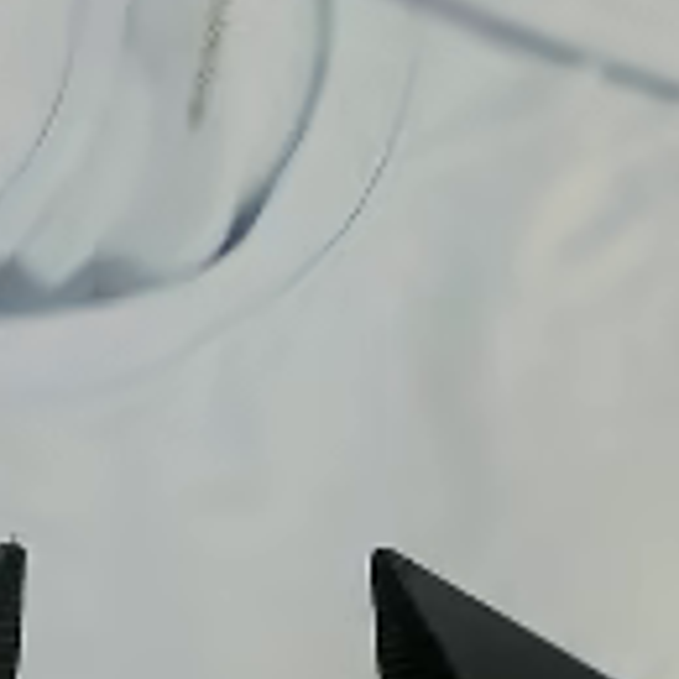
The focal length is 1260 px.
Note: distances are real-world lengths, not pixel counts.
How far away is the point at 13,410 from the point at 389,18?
0.412 feet

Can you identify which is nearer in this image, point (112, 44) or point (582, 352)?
point (112, 44)

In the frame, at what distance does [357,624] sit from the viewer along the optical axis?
0.37 meters

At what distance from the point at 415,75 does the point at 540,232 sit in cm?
6.3

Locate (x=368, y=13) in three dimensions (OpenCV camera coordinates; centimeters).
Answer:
(0.6, -7.5, 29.2)

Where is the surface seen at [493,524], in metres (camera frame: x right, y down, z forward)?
(0.047, 0.057, 0.385)

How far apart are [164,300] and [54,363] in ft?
0.10

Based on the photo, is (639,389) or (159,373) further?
(639,389)

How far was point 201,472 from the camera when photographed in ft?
1.05

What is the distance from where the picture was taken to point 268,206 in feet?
0.98

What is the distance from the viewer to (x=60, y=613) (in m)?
0.32

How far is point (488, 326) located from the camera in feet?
1.15

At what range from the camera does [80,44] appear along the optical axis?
0.850 feet

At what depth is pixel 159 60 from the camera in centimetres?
27.0

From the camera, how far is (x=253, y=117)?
28.7 centimetres

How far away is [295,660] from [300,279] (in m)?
0.12

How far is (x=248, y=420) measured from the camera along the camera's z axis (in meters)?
0.32

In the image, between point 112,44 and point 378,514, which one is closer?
point 112,44

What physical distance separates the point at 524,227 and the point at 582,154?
24 millimetres

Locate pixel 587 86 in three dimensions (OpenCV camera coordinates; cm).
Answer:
(6.3, -6.5, 33.3)

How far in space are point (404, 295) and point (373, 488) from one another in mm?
59
